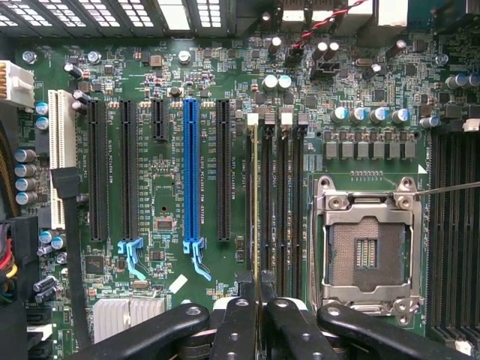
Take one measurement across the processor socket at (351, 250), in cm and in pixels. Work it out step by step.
Actual span ≈ 7.6 cm
Endpoints: (309, 250), (420, 252)
Span in pixels = √((420 − 309)² + (252 − 250)²) = 111 px
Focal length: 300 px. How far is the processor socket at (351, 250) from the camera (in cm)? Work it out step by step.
Depth = focal length × actual span / span in pixels = 300 × 7.6 / 111 = 20.5 cm
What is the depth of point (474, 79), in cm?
19.2
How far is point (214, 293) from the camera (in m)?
0.20
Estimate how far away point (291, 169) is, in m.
0.20
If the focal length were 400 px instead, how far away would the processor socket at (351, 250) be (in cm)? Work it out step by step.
Depth = focal length × actual span / span in pixels = 400 × 7.6 / 111 = 27.4 cm
